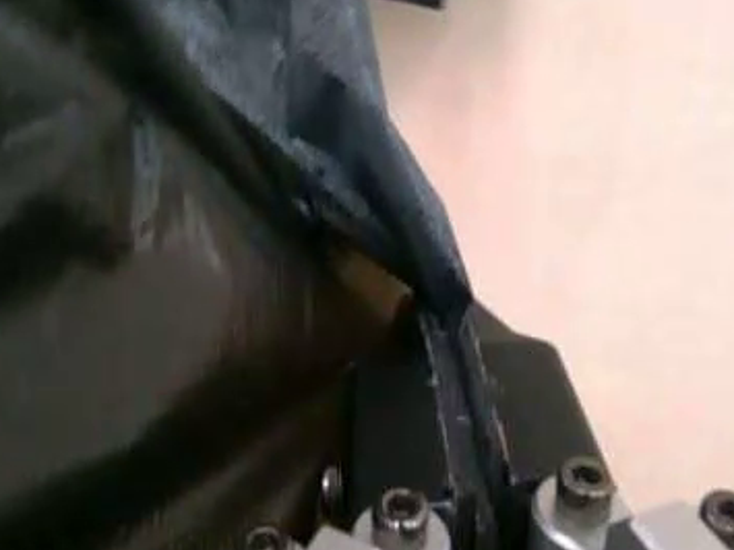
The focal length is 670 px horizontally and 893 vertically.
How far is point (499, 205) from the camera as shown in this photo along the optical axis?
1.139 ft

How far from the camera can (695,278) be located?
333mm

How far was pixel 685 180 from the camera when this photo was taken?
319 mm

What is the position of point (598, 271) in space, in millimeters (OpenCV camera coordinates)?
(118, -1, 345)

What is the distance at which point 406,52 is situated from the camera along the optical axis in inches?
13.30

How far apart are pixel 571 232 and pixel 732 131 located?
7.8 centimetres

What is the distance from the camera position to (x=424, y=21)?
1.090 ft

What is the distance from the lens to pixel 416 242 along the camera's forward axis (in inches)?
4.77

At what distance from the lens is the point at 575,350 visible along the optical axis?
0.36m

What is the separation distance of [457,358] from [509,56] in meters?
0.23

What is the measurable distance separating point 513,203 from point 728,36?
0.356 feet

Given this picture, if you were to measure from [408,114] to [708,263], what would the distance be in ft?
0.52

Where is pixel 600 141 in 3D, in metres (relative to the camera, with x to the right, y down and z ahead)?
(0.111, -0.048, 0.324)

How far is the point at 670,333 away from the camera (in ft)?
1.13

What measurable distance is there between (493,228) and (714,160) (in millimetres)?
105

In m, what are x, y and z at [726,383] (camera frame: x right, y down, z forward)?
(0.187, 0.042, 0.347)

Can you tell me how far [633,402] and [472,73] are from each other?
0.16 metres

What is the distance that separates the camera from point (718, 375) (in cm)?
34.6
